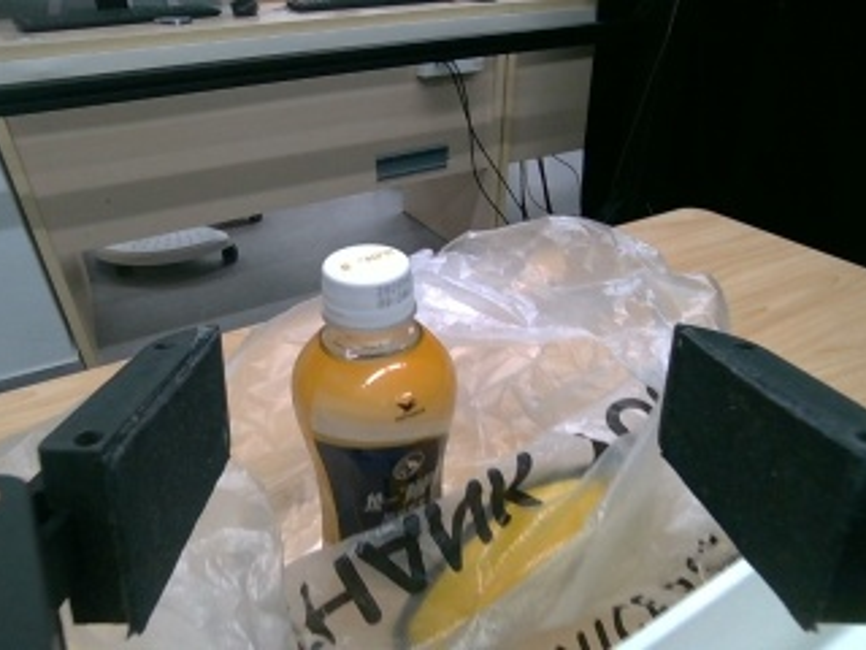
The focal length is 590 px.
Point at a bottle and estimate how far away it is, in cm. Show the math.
Location: (372, 394)
Opposite edges: (293, 406), (454, 369)
Apparent size = sqrt((454 - 293)^2 + (406 - 369)^2) = 165 px
True size ≈ 5.7 cm
Distance from the camera = focal length * true size / apparent size = 590 * 5.7 / 165 = 20.4 cm
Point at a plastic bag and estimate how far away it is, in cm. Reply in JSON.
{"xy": [569, 337], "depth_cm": 27.1}
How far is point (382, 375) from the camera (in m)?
0.191
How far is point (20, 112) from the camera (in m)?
0.853
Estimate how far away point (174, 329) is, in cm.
160.9
